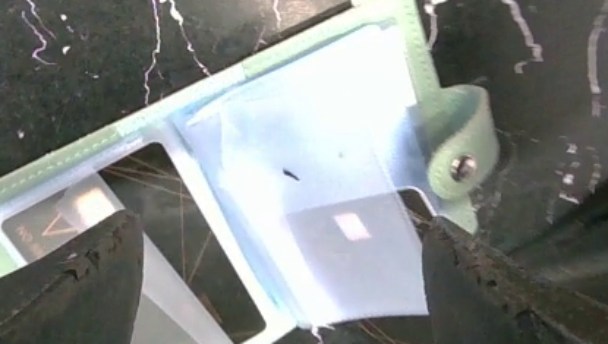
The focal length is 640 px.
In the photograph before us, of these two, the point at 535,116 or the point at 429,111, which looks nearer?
the point at 429,111

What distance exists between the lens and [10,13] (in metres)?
0.171

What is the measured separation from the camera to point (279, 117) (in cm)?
20.0

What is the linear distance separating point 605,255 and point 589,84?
10.7 cm

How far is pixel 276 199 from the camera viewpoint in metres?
0.211

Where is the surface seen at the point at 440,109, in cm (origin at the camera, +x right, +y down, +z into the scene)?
(4.7, -2.2, 21.9)

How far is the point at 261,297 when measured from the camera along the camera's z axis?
0.751 feet

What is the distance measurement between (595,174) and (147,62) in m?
0.185

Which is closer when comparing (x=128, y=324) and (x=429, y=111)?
(x=128, y=324)

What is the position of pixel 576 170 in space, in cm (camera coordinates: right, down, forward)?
(10.9, -0.1, 25.6)

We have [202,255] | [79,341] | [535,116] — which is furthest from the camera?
[535,116]

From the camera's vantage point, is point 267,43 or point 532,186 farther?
point 532,186

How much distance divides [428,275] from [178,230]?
0.311 ft

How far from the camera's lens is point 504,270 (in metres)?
0.106

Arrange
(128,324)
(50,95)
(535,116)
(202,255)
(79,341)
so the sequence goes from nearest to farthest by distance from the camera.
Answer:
(79,341) < (128,324) < (50,95) < (202,255) < (535,116)

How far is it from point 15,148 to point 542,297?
155mm

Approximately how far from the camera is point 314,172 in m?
0.211

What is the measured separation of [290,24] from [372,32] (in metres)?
0.027

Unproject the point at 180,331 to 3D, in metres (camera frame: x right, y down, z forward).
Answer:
(-0.043, 0.055, 0.221)

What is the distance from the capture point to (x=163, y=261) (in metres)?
0.209

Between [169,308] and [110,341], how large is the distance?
0.093 metres

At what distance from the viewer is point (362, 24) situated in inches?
7.95

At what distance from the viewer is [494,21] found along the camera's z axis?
0.709 feet
